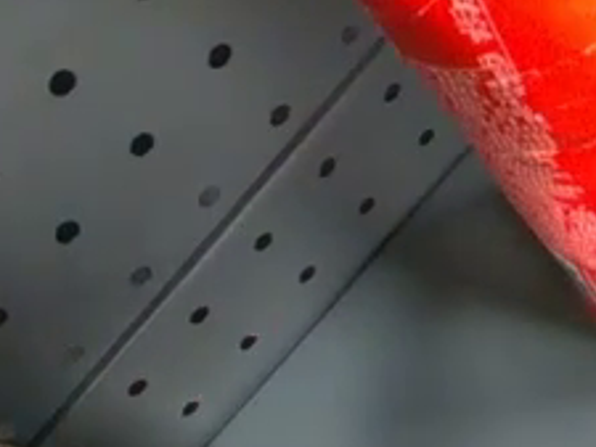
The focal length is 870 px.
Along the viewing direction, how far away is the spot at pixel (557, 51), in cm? 11.6
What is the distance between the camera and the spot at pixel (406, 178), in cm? 23.5
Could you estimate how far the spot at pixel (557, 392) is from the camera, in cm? 21.3
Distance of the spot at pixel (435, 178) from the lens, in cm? 24.2
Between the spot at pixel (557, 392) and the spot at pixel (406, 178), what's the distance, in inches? 2.6
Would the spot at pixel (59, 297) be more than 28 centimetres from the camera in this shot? Nope
